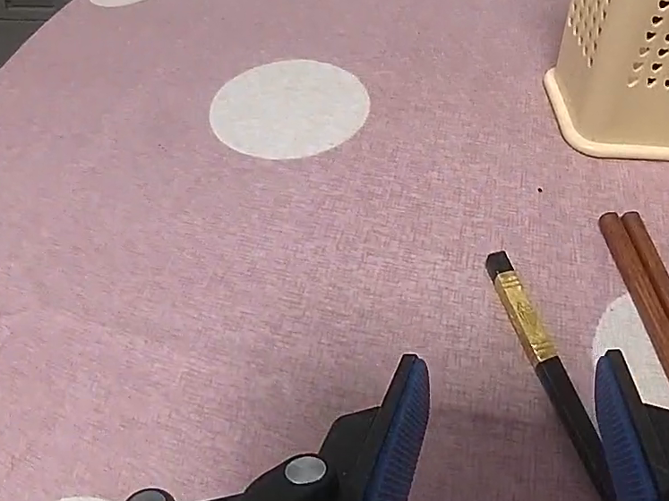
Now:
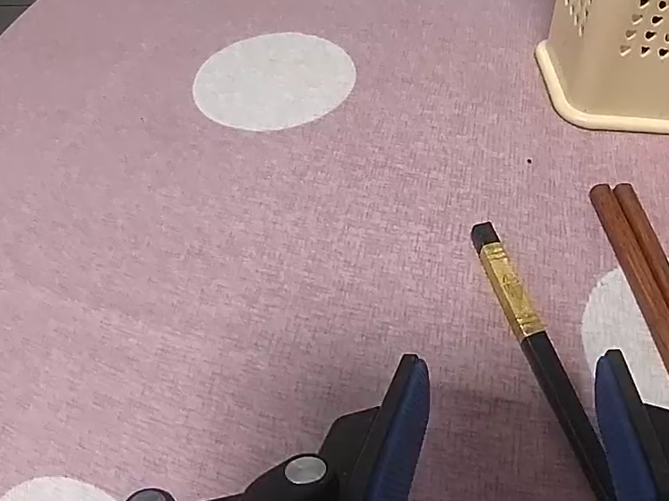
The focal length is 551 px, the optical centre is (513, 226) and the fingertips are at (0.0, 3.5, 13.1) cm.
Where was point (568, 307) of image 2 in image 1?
[579, 332]
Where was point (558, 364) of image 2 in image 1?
[571, 387]
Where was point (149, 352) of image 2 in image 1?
[174, 376]
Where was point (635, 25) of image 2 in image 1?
[642, 58]
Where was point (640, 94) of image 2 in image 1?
[647, 123]
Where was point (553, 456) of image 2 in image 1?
[567, 474]
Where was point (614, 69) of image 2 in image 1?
[622, 100]
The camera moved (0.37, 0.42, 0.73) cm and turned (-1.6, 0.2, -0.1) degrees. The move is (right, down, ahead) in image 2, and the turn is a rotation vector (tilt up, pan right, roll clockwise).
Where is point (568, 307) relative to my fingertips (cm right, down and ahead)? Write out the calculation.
Match in image 1: (579, 332)
Lens distortion: small
Without the rotation = (579, 332) rotated by (1.6, -0.2, 0.1) degrees = (577, 316)
Parallax in x = 577 - 568 = 9 px, too small to triangulate
Estimated depth ~ 16.4 cm
Right of the camera = (x - centre x) * depth / focal length = (568 - 513) * 16.4 / 551 = 1.6 cm
Down from the camera = (y - centre y) * depth / focal length = (307 - 226) * 16.4 / 551 = 2.4 cm
From the fingertips = (right, down, depth) - fingertips = (1.6, 2.4, 16.4) - (0.0, 3.5, 13.1) = (1.6, -1.1, 3.3) cm
Would closing now pinch that exact spot? no
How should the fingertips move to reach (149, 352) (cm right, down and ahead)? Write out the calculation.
Match in image 1: (174, 376)
Lens distortion: too large to triangulate
Estimated depth ~ 12.5 cm
Right of the camera ~ -10.1 cm
Down from the camera ~ 3.5 cm
From the fingertips = (right, down, depth) - fingertips = (-10.1, 3.5, 12.5) - (0.0, 3.5, 13.1) = (-10.1, 0.0, -0.6) cm
Would closing now pinch that exact spot? no
